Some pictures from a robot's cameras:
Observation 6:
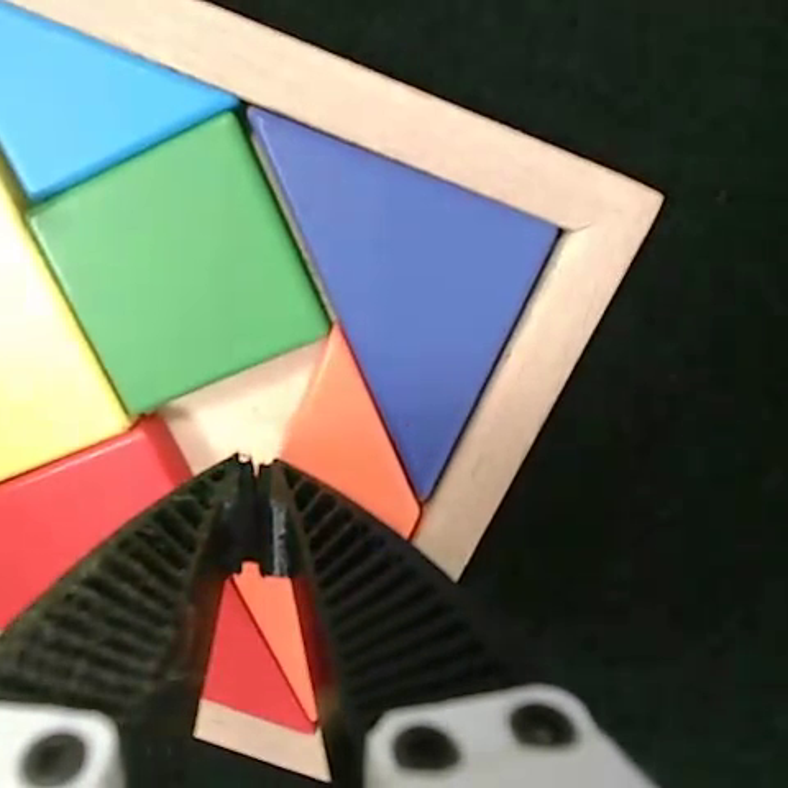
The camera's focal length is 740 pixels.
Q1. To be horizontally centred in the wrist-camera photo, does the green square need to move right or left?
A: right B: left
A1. A

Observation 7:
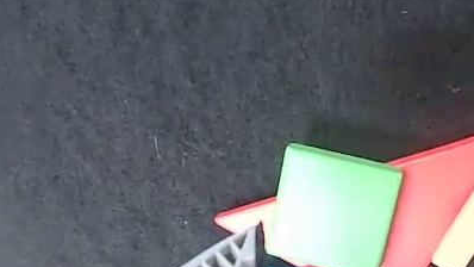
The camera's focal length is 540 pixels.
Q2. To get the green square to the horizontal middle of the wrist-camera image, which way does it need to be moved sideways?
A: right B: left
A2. B

